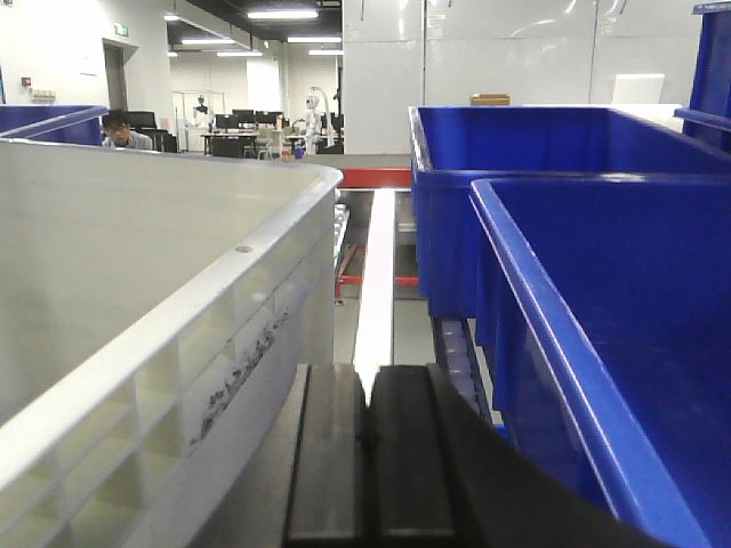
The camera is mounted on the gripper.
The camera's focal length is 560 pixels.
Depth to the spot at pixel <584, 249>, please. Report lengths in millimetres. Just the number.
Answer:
559
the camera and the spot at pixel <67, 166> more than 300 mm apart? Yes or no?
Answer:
Yes
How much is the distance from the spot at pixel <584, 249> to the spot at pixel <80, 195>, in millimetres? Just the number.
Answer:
445
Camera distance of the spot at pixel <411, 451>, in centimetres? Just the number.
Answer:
8.6
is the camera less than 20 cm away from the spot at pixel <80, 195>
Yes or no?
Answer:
No
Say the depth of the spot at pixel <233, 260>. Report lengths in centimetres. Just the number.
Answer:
22.5
